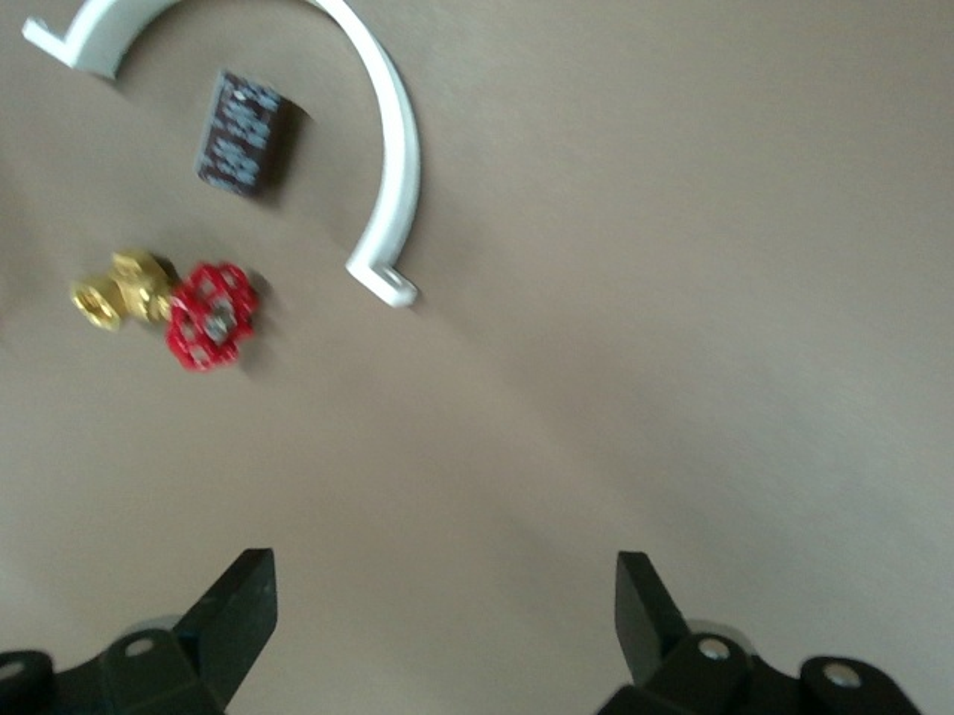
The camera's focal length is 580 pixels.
Which way must the camera pan, right or left, for the dark brown electrolytic capacitor near x=246, y=115 to leave the frame without ever passing the middle?
A. right
B. left
A. right

If this photo were printed on thin paper, held up to a light and viewed from the back, on which side would the dark brown electrolytic capacitor near x=246, y=115 be: right or left?
A. left
B. right
B. right

